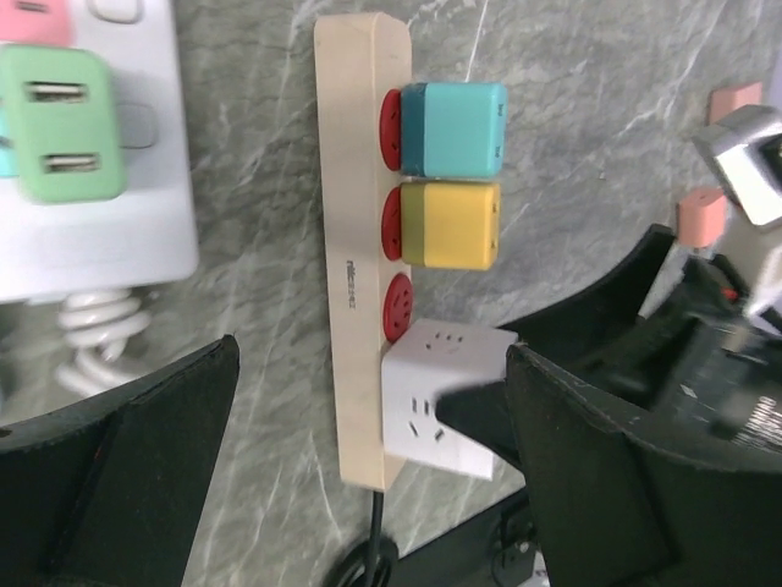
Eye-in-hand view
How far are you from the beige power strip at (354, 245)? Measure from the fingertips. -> Around 89mm.
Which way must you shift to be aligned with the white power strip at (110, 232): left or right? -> Left.
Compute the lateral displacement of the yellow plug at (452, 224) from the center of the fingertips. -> 35mm to the right.
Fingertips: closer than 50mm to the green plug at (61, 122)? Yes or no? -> No.
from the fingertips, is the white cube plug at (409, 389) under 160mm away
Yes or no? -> Yes.
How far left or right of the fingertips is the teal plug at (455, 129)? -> 33mm to the right.
